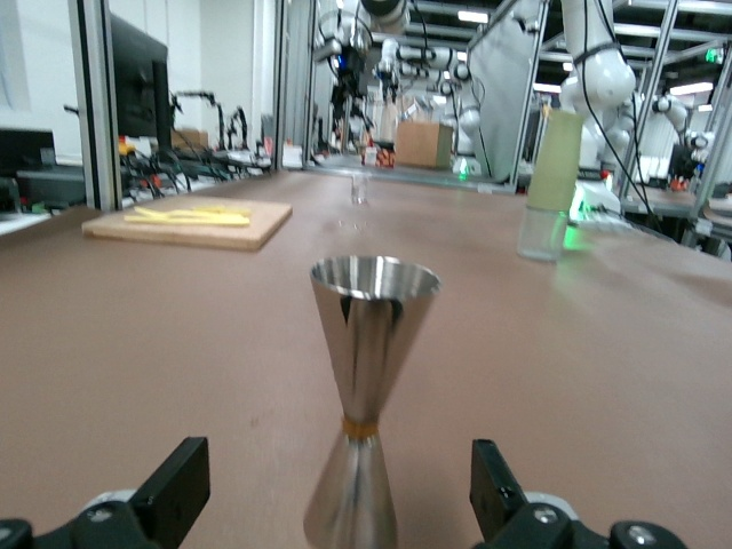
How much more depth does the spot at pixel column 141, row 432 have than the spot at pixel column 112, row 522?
About 5.5 inches

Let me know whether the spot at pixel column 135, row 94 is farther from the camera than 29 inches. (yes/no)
Yes

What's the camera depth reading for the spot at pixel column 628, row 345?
About 16.6 inches

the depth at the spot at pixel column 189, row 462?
About 5.3 inches

